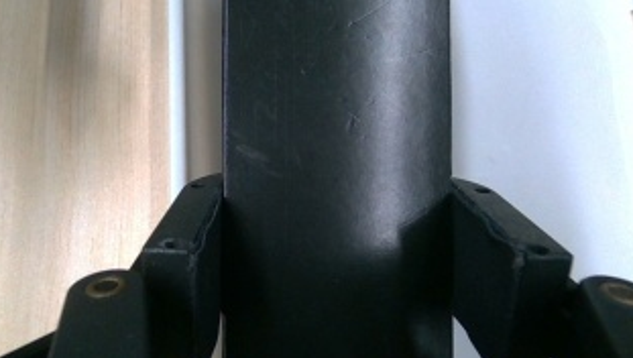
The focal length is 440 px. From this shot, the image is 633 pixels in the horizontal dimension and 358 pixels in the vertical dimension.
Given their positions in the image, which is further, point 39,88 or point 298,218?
point 39,88

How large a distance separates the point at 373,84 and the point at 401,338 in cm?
5.2

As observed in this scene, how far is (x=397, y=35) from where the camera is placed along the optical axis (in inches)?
3.64

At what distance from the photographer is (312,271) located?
0.293ft

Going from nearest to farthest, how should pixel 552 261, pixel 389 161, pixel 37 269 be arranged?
1. pixel 552 261
2. pixel 389 161
3. pixel 37 269

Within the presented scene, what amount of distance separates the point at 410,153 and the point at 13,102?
159mm

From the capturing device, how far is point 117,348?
0.174ft

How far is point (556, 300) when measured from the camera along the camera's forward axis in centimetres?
7.2

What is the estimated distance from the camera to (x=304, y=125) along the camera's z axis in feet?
0.298

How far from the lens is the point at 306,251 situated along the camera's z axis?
0.089 m

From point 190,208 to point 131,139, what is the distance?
3.88 inches

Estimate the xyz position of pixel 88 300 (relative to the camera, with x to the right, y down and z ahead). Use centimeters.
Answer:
(-3.3, 1.7, 6.2)

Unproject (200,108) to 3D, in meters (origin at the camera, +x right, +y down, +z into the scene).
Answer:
(-0.046, -0.028, 0.174)

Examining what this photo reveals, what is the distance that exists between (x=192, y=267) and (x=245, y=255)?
2.1 cm

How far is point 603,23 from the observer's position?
0.665ft

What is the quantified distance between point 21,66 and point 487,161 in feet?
0.628

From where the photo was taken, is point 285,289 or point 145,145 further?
point 145,145

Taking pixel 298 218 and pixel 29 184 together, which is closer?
pixel 298 218

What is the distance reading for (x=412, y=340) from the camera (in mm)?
90

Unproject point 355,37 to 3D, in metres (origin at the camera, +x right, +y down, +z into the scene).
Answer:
(0.008, -0.029, 0.091)

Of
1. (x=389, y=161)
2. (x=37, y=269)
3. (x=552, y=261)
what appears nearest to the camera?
(x=552, y=261)

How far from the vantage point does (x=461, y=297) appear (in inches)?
3.54

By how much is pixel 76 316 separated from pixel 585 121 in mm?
201
